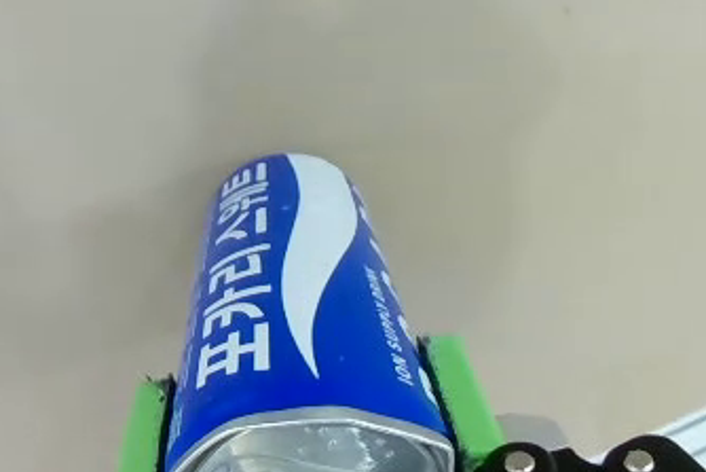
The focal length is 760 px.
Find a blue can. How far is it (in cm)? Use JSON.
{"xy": [309, 451], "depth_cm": 11.0}
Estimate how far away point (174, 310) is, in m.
0.25
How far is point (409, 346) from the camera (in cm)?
13.6
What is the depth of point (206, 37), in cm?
22.3
